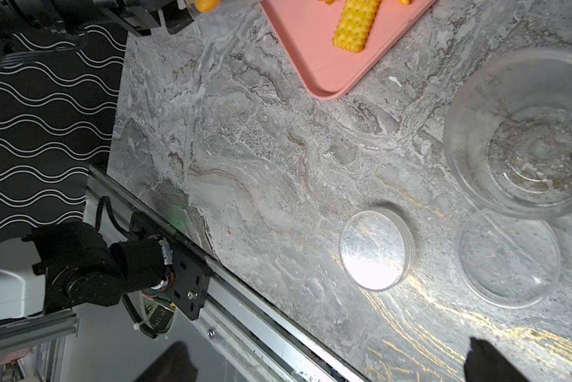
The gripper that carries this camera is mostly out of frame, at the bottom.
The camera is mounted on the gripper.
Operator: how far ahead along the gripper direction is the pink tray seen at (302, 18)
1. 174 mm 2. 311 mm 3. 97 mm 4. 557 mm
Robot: 2. 311 mm
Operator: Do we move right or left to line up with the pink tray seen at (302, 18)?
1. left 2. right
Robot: 1. left
